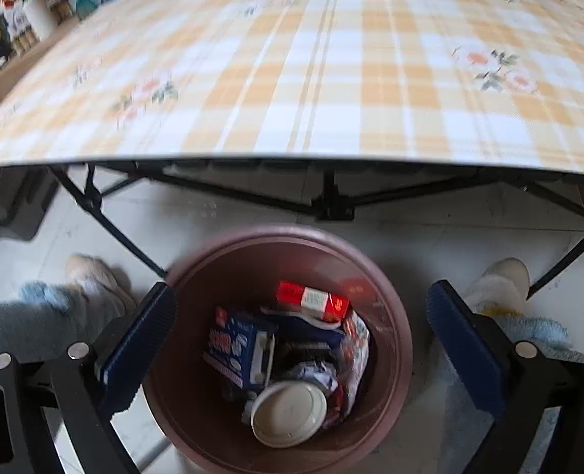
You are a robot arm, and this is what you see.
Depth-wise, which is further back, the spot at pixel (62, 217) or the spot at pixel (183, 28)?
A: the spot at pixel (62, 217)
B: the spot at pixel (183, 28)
A
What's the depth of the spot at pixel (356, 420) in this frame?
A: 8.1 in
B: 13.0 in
B
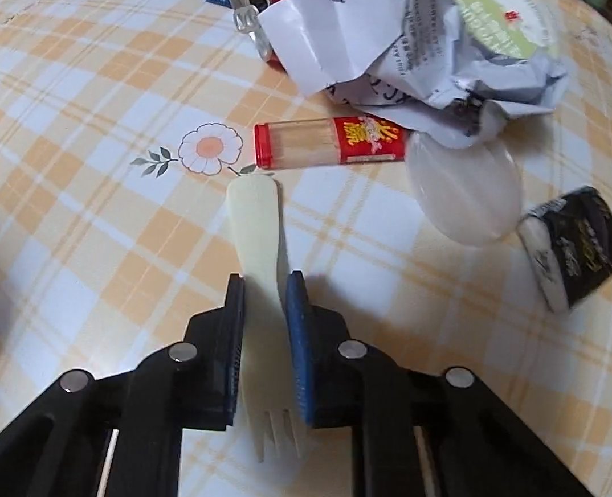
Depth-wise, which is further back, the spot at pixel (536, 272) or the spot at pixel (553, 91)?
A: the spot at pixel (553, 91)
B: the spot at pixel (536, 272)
B
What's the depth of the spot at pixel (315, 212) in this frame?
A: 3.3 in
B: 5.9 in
B
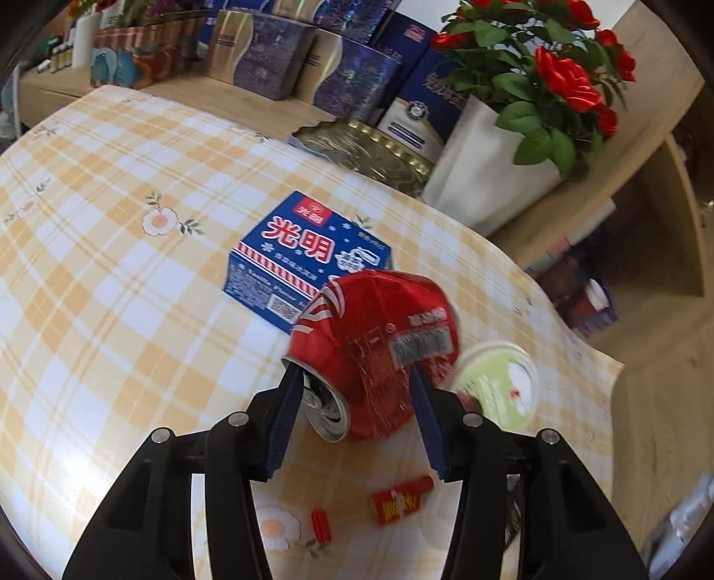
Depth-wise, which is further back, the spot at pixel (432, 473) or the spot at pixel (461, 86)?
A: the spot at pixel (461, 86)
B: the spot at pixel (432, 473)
A
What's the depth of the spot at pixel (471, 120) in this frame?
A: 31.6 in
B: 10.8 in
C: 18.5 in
B
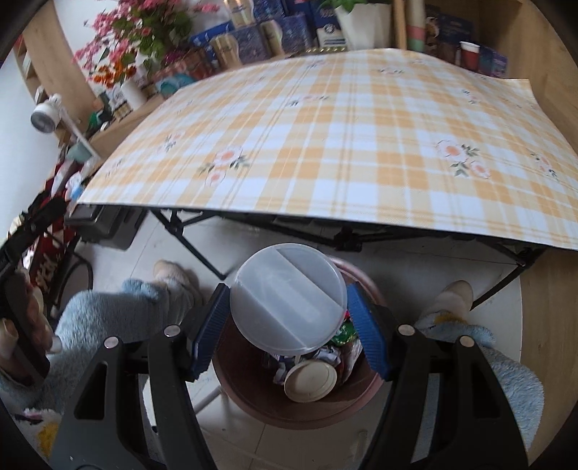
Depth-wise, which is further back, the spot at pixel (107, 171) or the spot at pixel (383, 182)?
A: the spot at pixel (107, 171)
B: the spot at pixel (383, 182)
A
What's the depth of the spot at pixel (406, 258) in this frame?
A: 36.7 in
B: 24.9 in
B
